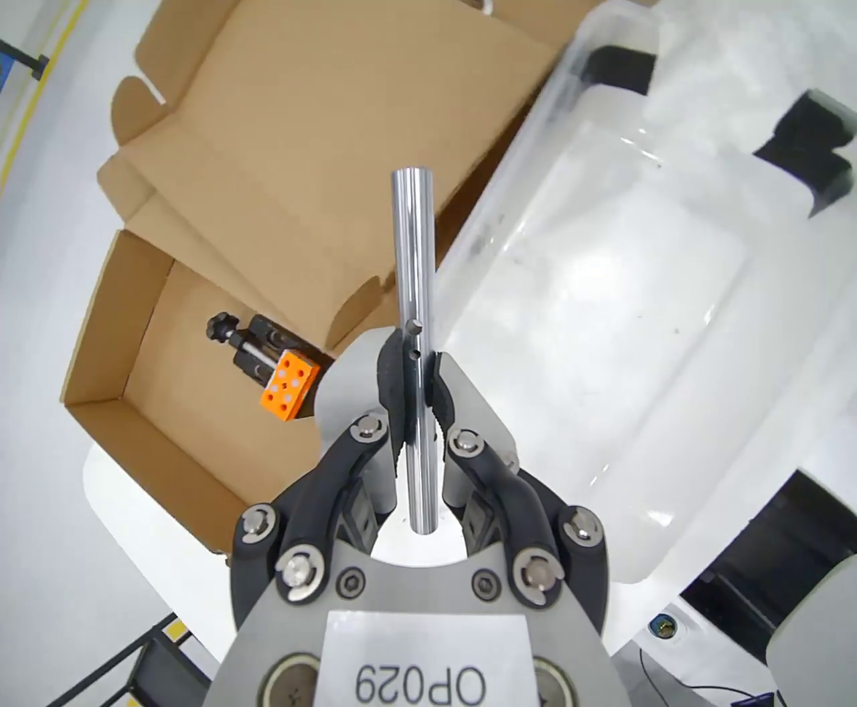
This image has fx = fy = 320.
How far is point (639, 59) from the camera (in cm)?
18.4
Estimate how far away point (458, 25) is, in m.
0.221
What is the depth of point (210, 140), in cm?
28.9
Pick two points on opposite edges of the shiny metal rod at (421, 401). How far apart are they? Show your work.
Physical span ≈ 14.9 cm
Edges: (411, 166), (427, 534)
Apparent span = √((427 − 411)² + (534 − 166)²) = 368 px
